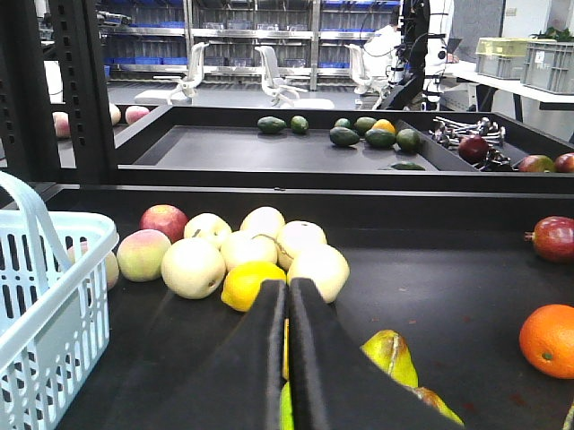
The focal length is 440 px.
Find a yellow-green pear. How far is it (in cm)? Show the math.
Location: (386, 348)
Opposite edges: (374, 336), (417, 379)
Apparent size = sqrt((417 - 374)^2 + (379 - 336)^2) = 61 px
Actual size: about 5.8 cm
Depth = focal length * actual size / apparent size = 440 * 5.8 / 61 = 41.8 cm
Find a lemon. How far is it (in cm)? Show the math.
Location: (242, 286)
Opposite edges: (224, 302), (272, 263)
Apparent size = sqrt((272 - 224)^2 + (302 - 263)^2) = 62 px
Actual size: about 8.0 cm
Depth = focal length * actual size / apparent size = 440 * 8.0 / 62 = 56.8 cm
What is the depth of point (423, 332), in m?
0.553
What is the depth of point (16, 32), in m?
0.779
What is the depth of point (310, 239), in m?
0.653
